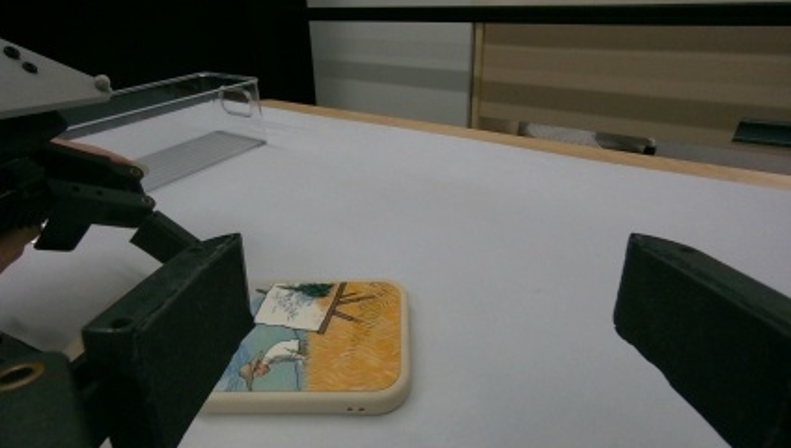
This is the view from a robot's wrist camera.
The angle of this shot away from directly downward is 59°.
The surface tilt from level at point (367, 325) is 1°.
